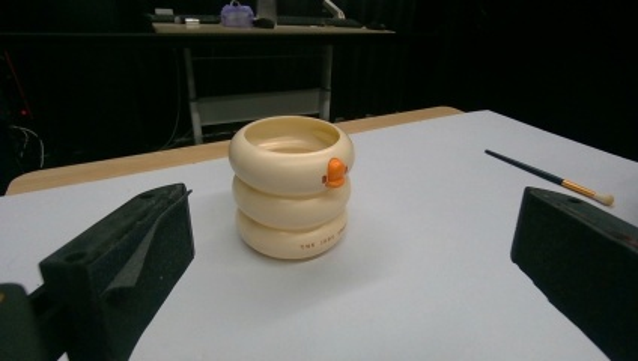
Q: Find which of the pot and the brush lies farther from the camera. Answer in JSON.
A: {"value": "brush"}
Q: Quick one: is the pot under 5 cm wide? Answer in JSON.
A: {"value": false}
